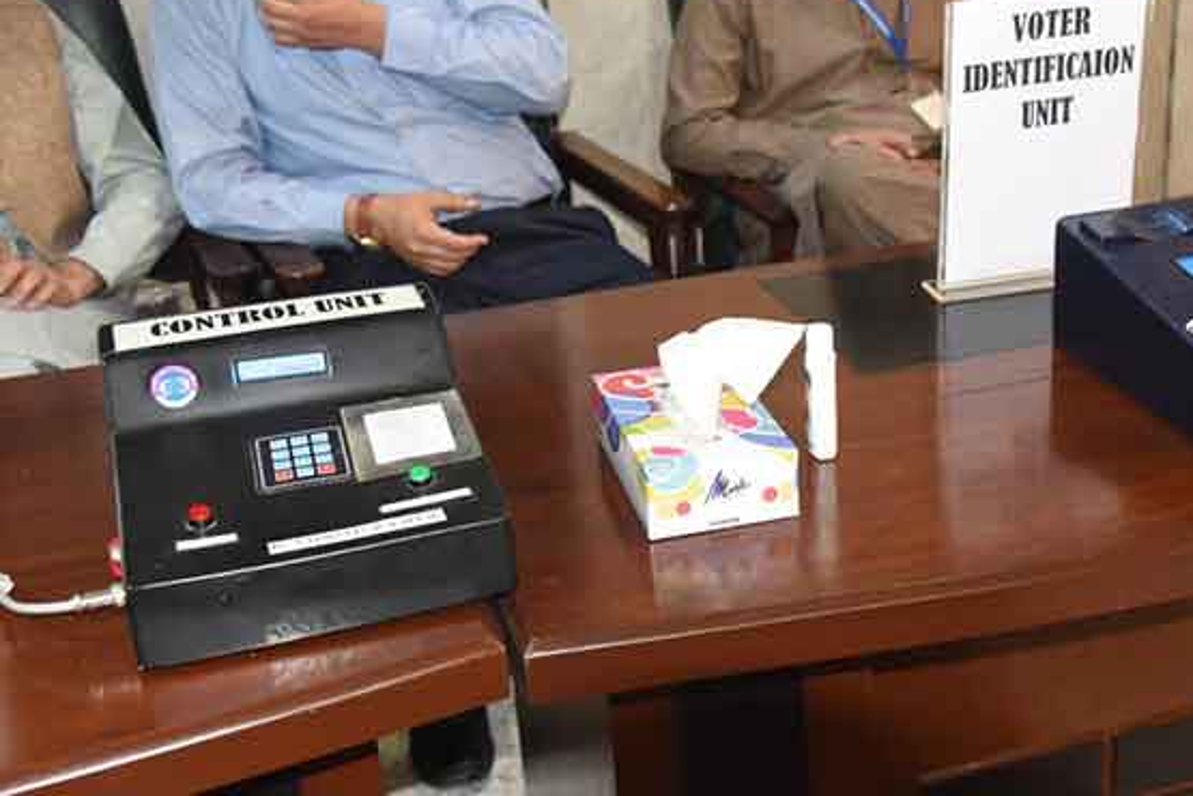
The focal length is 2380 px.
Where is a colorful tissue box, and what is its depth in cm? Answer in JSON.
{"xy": [693, 461], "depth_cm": 197.3}
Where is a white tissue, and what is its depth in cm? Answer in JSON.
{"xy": [725, 364], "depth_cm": 205.0}
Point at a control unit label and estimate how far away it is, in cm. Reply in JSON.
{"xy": [263, 317], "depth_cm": 203.0}
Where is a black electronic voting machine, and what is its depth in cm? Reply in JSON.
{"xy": [295, 472], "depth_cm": 191.4}
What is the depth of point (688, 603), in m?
1.89
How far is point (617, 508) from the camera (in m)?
2.03
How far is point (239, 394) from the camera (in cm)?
198.7
